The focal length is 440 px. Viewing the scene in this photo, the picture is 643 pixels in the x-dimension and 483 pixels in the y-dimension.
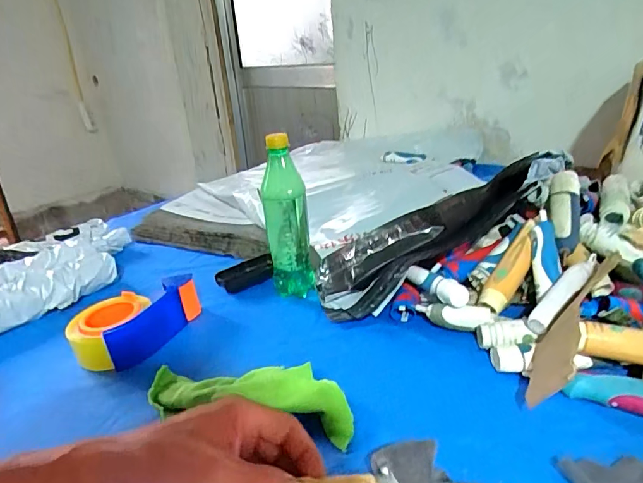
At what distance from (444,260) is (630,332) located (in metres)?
0.246

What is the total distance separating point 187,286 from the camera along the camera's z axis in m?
0.601

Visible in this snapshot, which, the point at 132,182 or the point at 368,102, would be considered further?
the point at 132,182

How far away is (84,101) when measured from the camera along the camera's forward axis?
236.8cm

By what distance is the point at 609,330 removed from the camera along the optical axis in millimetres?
444

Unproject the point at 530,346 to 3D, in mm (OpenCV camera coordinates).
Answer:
(226, 113, 478)

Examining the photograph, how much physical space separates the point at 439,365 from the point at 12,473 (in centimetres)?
39.7

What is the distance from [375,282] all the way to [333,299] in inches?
2.45

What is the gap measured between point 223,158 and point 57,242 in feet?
5.332

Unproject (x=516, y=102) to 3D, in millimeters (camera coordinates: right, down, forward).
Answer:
(473, -338, 1076)

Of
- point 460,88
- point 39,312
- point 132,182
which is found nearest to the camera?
point 39,312

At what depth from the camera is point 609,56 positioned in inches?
39.77

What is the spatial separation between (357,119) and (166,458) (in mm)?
1224

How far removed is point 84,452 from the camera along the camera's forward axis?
287 mm

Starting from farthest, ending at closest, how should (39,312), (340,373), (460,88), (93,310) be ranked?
(460,88), (39,312), (93,310), (340,373)

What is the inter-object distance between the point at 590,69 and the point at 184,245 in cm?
100.2

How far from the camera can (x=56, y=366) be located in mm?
566

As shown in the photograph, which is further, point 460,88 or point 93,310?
point 460,88

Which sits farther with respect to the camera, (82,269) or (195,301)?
(82,269)

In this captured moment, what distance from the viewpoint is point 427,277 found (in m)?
0.571

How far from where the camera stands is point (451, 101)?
128.4cm

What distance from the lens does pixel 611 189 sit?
600 millimetres

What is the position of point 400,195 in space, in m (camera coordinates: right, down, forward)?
(0.150, -0.088, 0.840)
